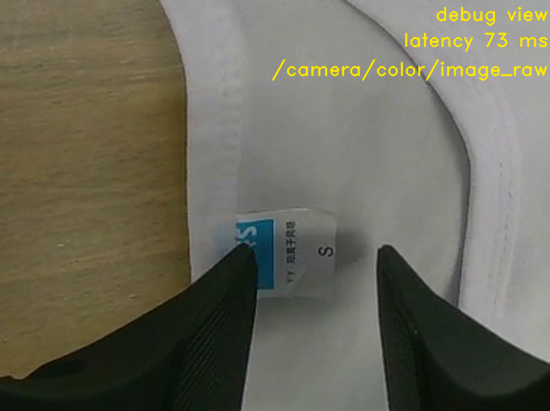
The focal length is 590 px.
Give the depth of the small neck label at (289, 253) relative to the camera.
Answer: 0.160 metres
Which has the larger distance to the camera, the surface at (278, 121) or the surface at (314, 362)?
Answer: the surface at (314, 362)
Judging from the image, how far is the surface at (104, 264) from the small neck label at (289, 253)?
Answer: 0.048 metres
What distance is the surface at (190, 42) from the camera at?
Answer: 0.140 metres
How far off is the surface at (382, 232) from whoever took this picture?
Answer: 0.160 metres
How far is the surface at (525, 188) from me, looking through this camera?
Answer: 0.158 metres
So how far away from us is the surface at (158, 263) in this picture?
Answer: 0.158 metres
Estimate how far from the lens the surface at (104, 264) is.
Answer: 0.157 metres
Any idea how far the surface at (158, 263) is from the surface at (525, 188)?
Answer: 0.102 metres
